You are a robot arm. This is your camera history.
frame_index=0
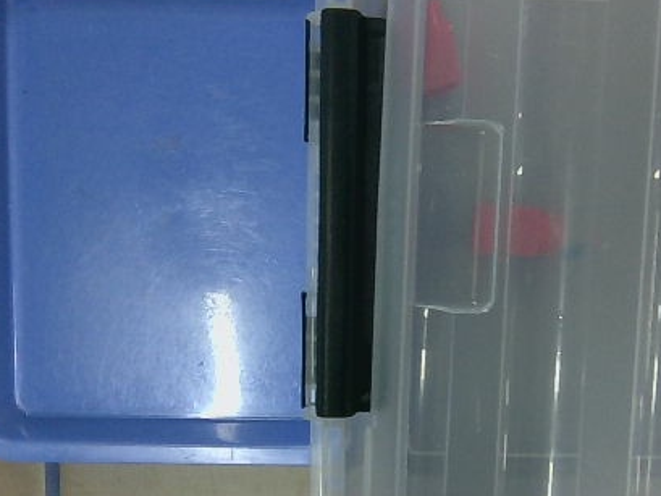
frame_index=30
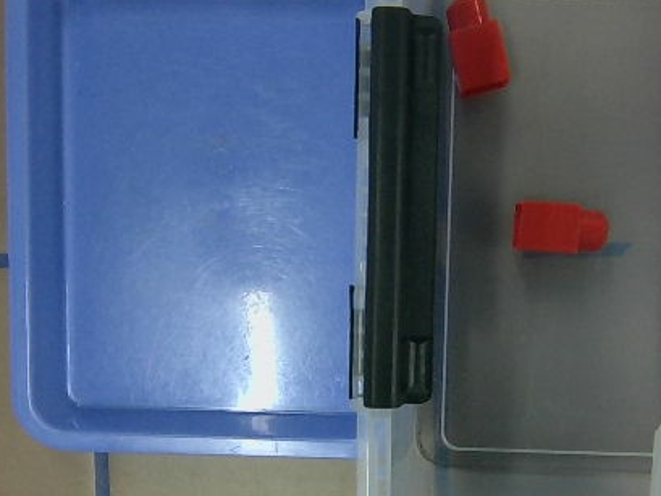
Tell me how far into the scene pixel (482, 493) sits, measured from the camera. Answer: 49.5 cm
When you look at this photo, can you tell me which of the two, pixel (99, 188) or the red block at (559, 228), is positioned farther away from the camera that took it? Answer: Pixel (99, 188)
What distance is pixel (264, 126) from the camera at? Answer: 51.5 cm
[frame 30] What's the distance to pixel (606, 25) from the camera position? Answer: 48.3 cm
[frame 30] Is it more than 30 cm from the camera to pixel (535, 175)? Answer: Yes
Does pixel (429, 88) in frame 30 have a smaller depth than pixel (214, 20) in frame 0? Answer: Yes
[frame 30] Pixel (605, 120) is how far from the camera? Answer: 48.5 cm
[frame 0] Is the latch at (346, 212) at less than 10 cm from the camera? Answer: No
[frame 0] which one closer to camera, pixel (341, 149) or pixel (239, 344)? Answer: Pixel (341, 149)
